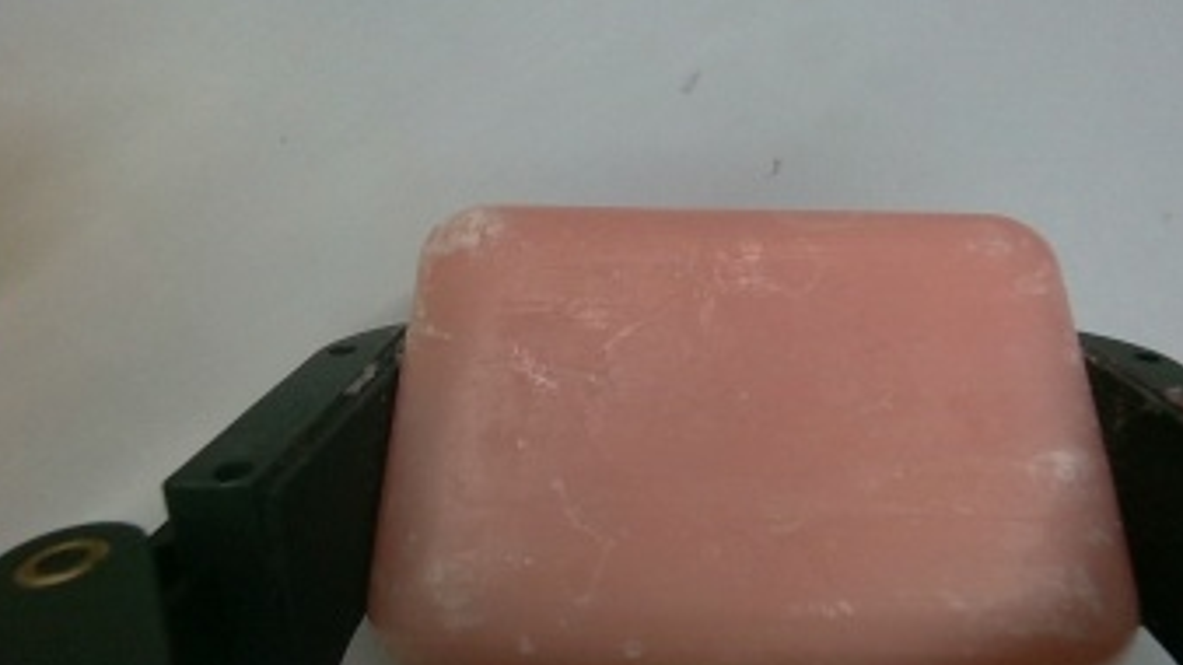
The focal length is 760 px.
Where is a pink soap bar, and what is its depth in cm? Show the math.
Position in the image: (750, 477)
Edge pixels: (392, 441), (1103, 453)
Size in pixels = sqrt((1103 - 392)^2 + (453 - 441)^2) = 711 px
Actual size: about 7.1 cm
Depth = focal length * actual size / size in pixels = 760 * 7.1 / 711 = 7.6 cm
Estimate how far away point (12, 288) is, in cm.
11.2
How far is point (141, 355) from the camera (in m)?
0.109
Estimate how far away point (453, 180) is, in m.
0.123
